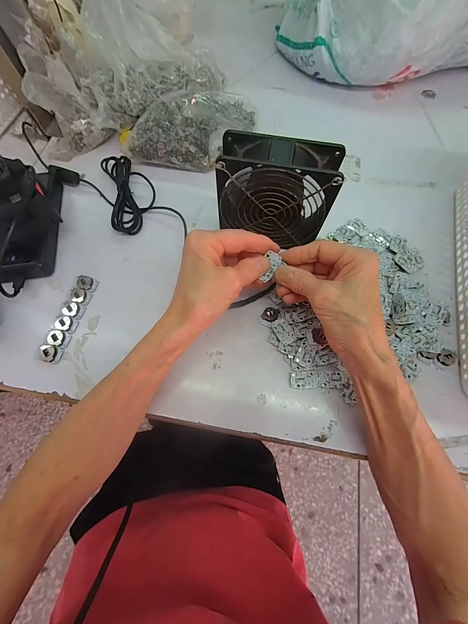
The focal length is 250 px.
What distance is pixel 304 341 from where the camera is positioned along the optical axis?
0.27 meters

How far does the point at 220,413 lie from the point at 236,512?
0.694ft

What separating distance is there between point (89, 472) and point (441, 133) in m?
0.67

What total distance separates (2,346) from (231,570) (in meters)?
0.39

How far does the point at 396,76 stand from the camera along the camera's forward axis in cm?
42.0

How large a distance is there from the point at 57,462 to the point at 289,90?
622 mm

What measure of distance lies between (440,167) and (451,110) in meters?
0.15

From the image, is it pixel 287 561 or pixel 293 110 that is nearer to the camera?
pixel 287 561

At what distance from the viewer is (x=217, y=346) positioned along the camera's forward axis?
0.929 ft

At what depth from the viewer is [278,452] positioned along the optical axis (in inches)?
37.40

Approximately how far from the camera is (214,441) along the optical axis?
489 millimetres

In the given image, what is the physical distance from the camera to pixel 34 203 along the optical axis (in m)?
0.28

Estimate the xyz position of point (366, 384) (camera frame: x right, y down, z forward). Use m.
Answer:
(0.113, 0.062, 0.211)

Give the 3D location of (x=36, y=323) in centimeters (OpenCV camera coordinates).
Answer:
(-23.0, 1.4, 29.0)

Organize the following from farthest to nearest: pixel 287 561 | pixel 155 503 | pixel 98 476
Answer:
1. pixel 155 503
2. pixel 287 561
3. pixel 98 476

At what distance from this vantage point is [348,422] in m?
0.26

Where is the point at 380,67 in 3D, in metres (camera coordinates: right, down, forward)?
(0.231, -0.387, 0.393)

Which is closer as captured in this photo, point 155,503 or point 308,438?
point 308,438

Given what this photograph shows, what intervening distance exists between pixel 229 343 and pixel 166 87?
36.4 cm

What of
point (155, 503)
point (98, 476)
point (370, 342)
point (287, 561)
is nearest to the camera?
point (370, 342)

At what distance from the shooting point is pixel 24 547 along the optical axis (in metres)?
0.18

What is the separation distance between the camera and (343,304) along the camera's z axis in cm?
19.9

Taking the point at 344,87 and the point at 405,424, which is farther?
the point at 344,87
